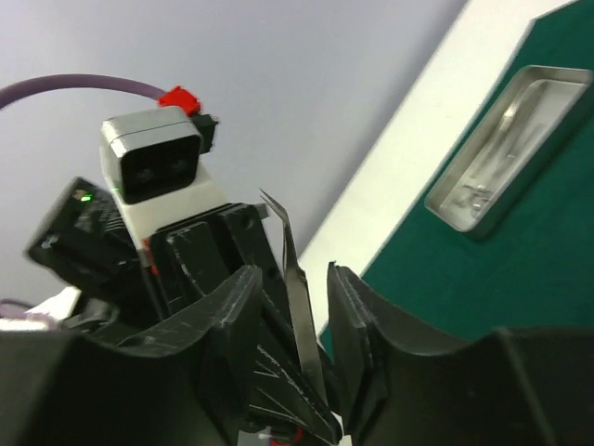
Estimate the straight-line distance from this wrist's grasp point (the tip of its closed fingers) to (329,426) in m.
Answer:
0.072

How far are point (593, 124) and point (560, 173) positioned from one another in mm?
55

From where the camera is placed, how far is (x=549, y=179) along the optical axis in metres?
0.372

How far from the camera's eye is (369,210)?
0.619 meters

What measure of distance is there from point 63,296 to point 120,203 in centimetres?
21.3

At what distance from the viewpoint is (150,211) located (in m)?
0.193

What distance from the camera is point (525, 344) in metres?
0.032

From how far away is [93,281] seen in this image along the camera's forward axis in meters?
0.246

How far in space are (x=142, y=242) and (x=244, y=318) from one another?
0.102 meters

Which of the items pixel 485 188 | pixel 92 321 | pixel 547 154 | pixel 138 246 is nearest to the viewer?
pixel 138 246

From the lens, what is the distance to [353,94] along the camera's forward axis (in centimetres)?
67.6

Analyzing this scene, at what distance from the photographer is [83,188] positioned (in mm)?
236

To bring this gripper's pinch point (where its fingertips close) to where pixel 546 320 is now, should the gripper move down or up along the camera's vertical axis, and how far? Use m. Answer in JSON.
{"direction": "down", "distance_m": 0.069}

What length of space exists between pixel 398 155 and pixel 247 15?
0.333 m

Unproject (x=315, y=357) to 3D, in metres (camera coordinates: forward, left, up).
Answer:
(0.165, -0.009, -0.061)

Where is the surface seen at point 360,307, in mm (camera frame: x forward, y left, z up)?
(95, -17, -22)

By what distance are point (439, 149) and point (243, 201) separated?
1.210ft

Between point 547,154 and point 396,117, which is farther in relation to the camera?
point 396,117

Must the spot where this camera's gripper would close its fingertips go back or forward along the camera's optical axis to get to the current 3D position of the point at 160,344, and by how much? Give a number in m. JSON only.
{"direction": "back", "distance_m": 0.082}

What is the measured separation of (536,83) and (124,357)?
1.720 ft

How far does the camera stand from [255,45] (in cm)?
59.9

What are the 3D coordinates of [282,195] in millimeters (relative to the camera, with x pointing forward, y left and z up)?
(733, 25, 52)

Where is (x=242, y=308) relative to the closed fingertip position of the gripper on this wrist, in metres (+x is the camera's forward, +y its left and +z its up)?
(-0.047, 0.012, -0.005)

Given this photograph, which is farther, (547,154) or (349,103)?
(349,103)

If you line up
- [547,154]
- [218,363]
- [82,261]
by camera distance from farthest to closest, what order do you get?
[547,154] → [82,261] → [218,363]

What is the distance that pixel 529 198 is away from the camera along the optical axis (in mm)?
383

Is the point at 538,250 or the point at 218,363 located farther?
the point at 538,250
